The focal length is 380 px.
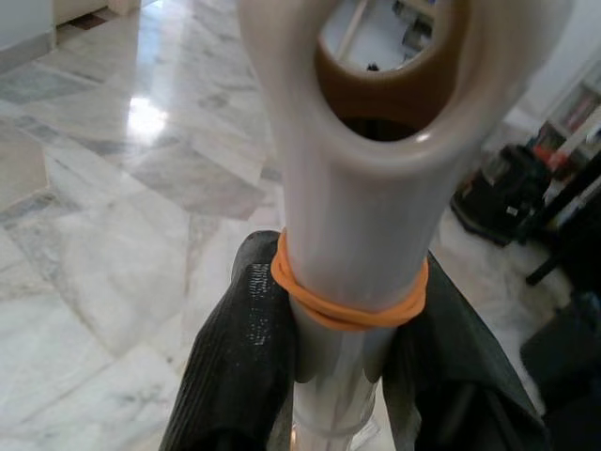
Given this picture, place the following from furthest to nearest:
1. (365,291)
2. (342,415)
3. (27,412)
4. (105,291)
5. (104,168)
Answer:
(104,168) > (105,291) > (27,412) > (342,415) > (365,291)

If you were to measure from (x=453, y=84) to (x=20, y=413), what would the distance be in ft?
2.899

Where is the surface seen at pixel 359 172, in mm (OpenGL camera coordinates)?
(8, 8, -57)

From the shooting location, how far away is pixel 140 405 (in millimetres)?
753

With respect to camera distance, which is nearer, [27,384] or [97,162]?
[27,384]

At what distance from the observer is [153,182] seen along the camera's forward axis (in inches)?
47.55

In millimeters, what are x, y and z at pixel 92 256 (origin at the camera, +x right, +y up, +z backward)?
(-519, -81, -940)

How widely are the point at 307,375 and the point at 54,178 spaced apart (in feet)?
4.018

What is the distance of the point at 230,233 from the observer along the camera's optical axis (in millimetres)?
1173

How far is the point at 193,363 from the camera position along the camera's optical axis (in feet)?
0.198

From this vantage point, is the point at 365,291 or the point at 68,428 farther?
the point at 68,428

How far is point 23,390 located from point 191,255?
46.2cm

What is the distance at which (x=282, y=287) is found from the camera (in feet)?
0.228

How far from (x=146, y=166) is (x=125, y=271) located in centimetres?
43.5

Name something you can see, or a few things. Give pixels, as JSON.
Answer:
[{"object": "orange rubber band", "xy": [353, 317]}]

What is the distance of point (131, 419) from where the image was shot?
0.731 m

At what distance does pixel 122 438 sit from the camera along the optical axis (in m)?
0.704

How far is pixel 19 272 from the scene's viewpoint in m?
0.851
